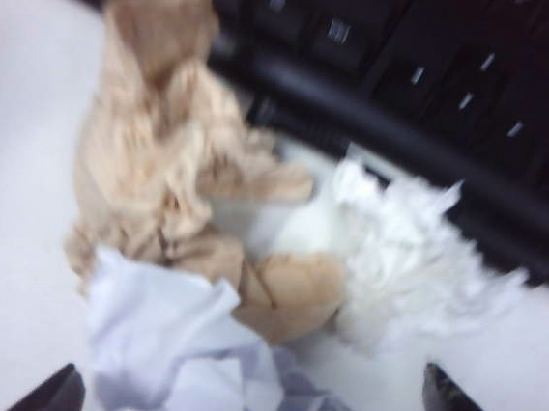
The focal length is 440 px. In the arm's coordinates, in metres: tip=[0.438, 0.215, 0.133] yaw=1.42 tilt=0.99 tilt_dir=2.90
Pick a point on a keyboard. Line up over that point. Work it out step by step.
Keyboard: at (442, 75)
Where the gripper would land: (251, 369)
Error right in the picture ≈ 0.062 m
Error up in the picture ≈ 0.100 m
Picture right, in the arm's axes = (cos(yaw), sin(yaw)) = (cos(1.42), sin(1.42)) = (0.150, 0.989)
Picture up, in the arm's axes = (-sin(yaw), cos(yaw)) = (-0.989, 0.150)
Move = error right * picture right + error up * picture up = 0.062 * (0.150, 0.989) + 0.100 * (-0.989, 0.150) = (-0.090, 0.076) m
New position = tip + move = (0.438, 0.215) + (-0.090, 0.076) = (0.348, 0.291) m
Distance to move = sqrt((-0.090)^2 + 0.076^2) = 0.118 m
Lined up before the move (within 0.02 m)? 0.118 >= 0.02, so no
